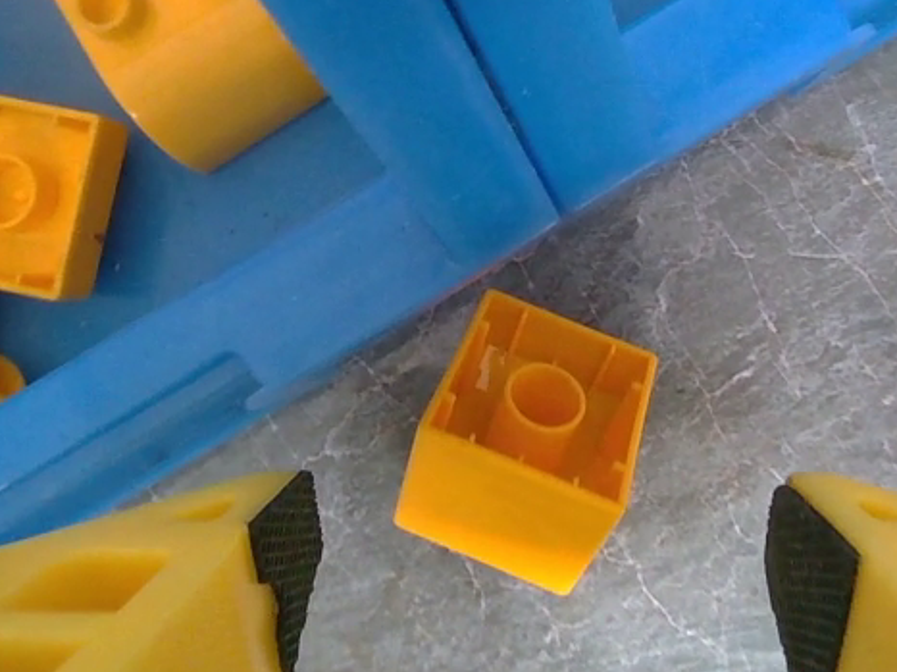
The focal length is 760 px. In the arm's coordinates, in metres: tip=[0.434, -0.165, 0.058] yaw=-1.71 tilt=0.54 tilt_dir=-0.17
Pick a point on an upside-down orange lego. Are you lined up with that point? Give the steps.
Upside-down orange lego: pixel (528, 438)
Spot straight below the gripper: (542, 480)
Gap right in the picture ~ -0.003 m
Gap up in the picture ~ 0.005 m
Picture right, in the arm's axes = (cos(yaw), sin(yaw)) = (cos(-1.71), sin(-1.71)) = (-0.139, -0.990)
Picture up, in the arm's axes = (-sin(yaw), cos(yaw)) = (0.990, -0.139)
Move = gap right * picture right + gap up * picture up = -0.003 * (-0.139, -0.990) + 0.005 * (0.990, -0.139) = (0.005, 0.002) m
Goal = tip + move = (0.434, -0.165) + (0.005, 0.002) = (0.439, -0.163) m
Distance to move = sqrt(0.005**2 + 0.002**2) = 0.005 m
Lined up (within 0.02 m)? 0.005 < 0.02, so yes
